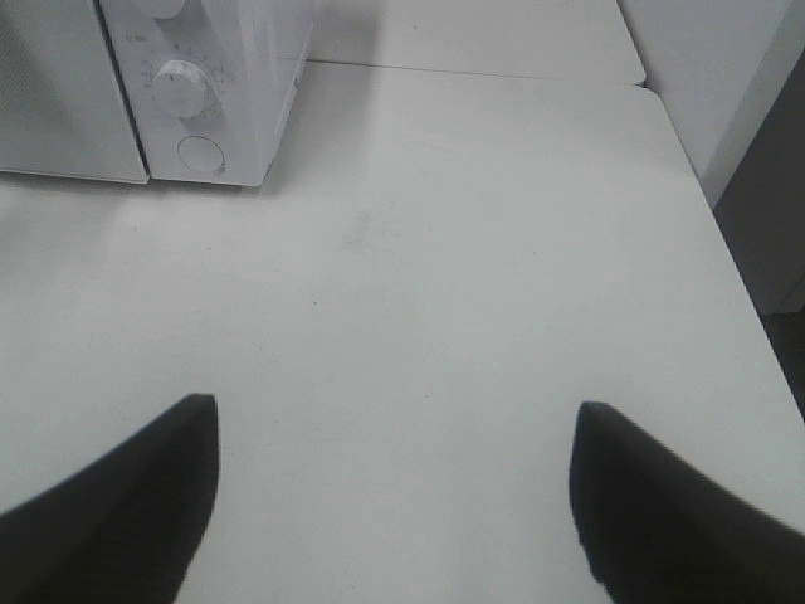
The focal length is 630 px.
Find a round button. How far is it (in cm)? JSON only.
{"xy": [199, 154], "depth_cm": 49.9}
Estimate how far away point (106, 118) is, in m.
0.482
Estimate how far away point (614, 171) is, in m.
0.586
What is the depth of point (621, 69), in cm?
71.0
